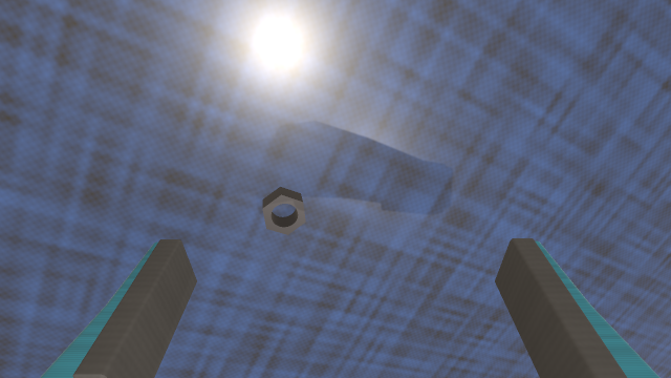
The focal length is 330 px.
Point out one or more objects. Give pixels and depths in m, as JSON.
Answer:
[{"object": "nut", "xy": [287, 221], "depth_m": 0.112}]

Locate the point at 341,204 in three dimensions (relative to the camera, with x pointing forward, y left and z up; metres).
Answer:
(0.117, -0.002, -0.005)

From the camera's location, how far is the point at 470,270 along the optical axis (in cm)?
14.2

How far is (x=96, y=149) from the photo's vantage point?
94 millimetres

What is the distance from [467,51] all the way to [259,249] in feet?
0.309

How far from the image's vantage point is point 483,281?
5.79 inches

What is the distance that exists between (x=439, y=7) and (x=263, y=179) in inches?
2.89

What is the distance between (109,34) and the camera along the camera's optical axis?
0.084 metres

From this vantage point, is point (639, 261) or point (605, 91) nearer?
point (605, 91)

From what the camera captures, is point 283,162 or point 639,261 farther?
point 639,261

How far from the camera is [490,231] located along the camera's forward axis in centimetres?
13.6

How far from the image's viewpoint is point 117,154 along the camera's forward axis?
0.096m

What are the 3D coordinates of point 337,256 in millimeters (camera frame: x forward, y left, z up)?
(126, -1, -26)

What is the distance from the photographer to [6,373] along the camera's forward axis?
0.387ft

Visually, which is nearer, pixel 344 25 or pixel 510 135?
pixel 344 25

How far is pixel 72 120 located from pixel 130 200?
0.086 feet

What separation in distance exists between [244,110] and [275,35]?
0.023 meters

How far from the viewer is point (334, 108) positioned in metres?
0.103
